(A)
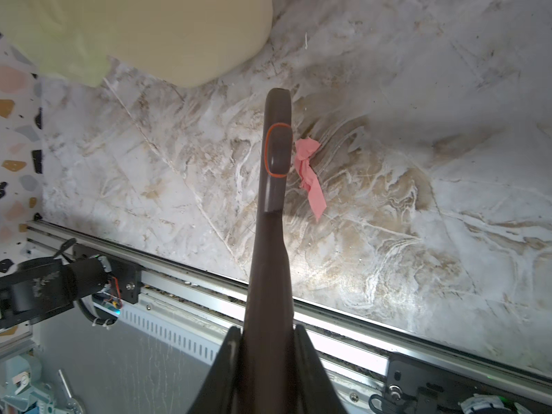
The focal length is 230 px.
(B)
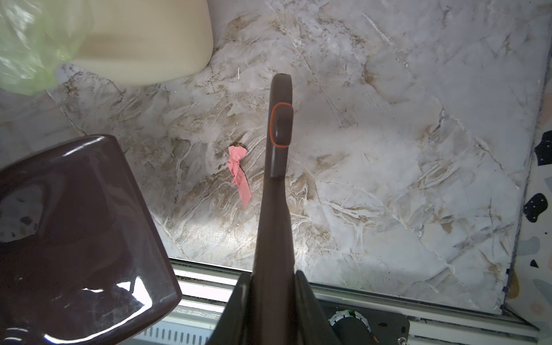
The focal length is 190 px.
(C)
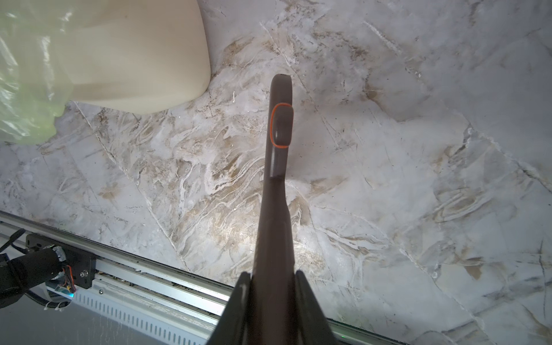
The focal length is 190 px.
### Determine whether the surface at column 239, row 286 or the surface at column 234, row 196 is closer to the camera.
surface at column 239, row 286

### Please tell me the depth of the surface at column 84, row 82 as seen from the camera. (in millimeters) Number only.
207

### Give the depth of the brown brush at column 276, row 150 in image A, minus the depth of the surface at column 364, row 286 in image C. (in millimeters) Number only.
-152

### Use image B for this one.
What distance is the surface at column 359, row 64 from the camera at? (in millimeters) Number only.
317

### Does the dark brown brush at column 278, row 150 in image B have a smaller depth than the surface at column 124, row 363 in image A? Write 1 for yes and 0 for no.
1

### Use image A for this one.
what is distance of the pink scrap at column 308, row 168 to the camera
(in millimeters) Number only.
297

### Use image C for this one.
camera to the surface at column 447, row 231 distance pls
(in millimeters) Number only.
265

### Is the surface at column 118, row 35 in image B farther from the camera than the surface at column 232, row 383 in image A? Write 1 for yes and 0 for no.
1

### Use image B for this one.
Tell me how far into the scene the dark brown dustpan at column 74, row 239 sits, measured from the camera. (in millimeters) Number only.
167

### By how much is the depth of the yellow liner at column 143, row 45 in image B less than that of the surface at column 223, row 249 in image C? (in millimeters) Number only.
124

